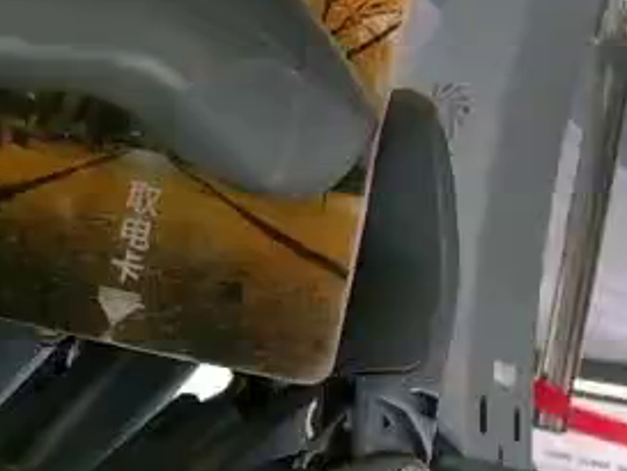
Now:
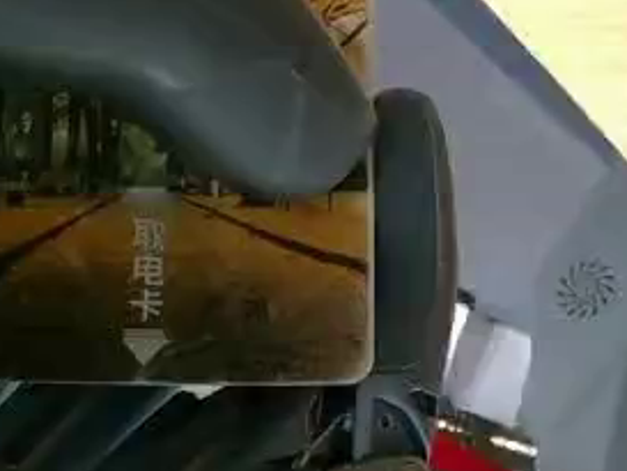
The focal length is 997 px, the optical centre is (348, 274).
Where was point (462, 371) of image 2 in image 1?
hidden
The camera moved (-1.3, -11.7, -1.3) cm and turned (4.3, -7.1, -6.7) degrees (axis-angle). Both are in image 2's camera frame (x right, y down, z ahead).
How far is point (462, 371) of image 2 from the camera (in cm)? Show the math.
In image 1: hidden, so can't triangulate
Depth ≈ 439.3 cm
